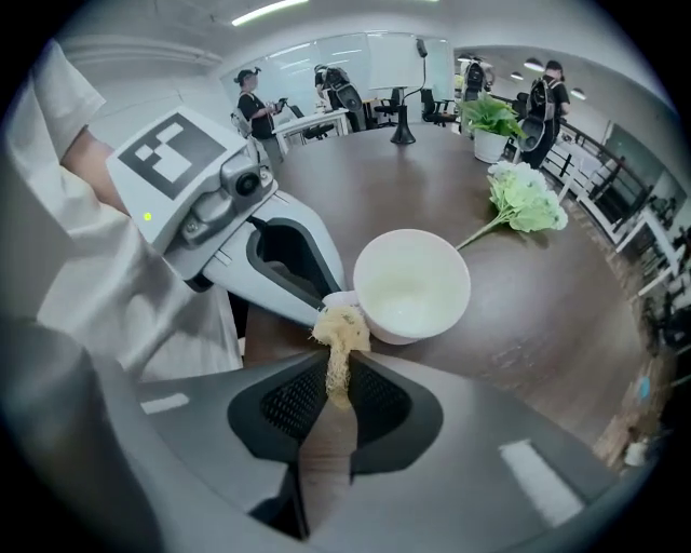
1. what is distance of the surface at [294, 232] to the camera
about 12.9 cm
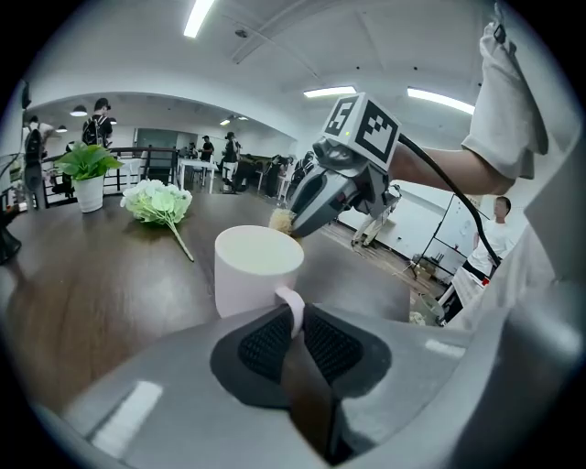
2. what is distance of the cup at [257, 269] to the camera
about 10.7 cm
